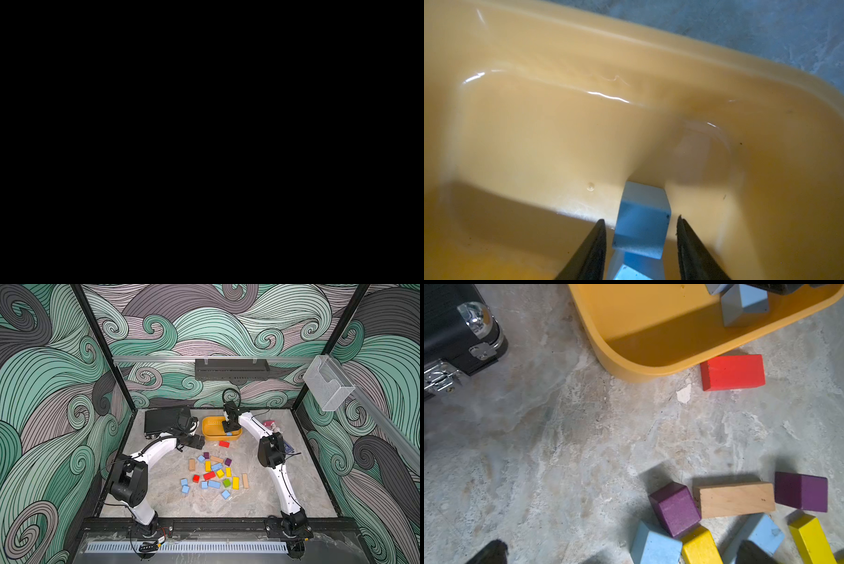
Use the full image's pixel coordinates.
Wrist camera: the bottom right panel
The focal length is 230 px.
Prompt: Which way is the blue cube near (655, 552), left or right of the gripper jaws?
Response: right

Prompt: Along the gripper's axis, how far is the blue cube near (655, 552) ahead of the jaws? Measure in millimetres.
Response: 56

